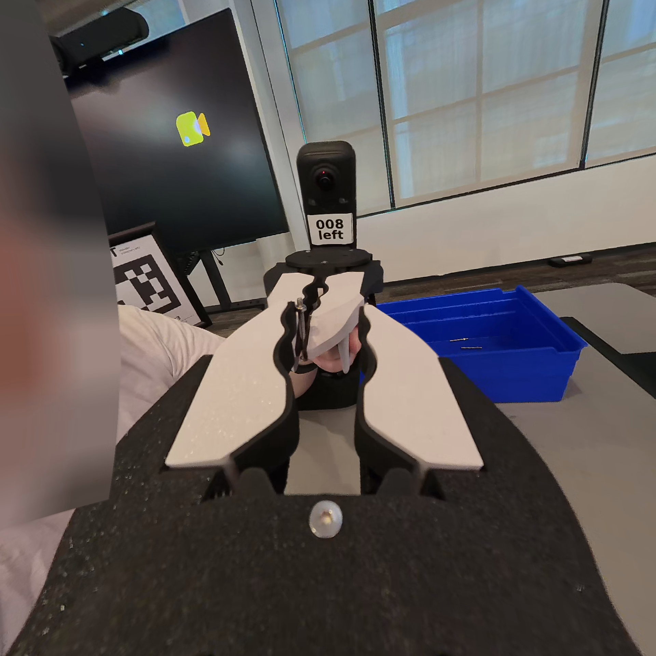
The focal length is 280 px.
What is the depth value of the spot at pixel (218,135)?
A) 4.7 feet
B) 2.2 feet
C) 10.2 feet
A
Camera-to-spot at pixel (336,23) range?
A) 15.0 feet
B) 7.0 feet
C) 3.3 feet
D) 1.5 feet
B
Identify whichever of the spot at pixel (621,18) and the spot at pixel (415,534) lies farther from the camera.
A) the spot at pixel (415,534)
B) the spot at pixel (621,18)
B
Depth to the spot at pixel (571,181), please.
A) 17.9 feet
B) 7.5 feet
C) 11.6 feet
B
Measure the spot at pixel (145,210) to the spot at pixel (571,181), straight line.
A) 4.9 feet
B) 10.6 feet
B
